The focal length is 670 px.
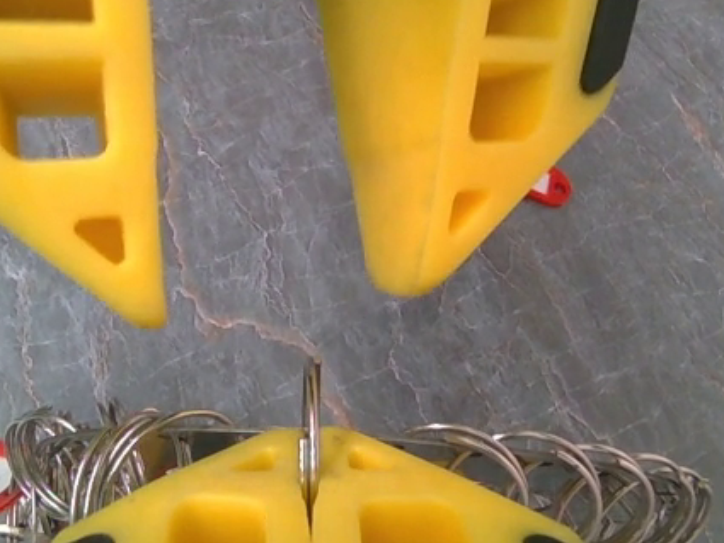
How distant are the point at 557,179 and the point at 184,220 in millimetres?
180

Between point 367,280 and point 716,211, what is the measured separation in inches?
7.56

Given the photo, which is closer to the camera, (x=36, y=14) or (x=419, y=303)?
(x=36, y=14)

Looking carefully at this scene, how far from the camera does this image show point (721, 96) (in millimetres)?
389

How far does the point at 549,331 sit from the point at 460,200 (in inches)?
8.61

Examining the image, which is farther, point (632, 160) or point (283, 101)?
point (632, 160)

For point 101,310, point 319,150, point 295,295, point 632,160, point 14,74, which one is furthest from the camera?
point 632,160

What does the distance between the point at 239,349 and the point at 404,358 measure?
0.218 ft

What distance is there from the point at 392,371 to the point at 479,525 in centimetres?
20.1

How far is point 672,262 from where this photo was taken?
327mm

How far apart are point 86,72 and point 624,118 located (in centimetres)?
34.9

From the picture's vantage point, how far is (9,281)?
9.77 inches

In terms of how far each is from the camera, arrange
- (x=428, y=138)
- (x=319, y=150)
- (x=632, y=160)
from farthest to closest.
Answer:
(x=632, y=160)
(x=319, y=150)
(x=428, y=138)

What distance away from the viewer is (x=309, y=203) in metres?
0.295

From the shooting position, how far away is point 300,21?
0.341 m

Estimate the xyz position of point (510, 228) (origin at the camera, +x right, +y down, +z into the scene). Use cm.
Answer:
(6.8, -2.0, 31.3)

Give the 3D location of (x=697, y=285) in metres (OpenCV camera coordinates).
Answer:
(0.157, 0.006, 0.324)

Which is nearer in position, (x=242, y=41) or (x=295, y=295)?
(x=295, y=295)

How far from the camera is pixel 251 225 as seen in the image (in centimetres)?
28.3

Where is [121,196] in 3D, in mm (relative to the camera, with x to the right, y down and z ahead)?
(-25, -8, 68)

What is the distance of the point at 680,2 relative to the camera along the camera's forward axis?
421 mm

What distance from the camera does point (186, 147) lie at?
29.2cm

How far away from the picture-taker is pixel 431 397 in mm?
270
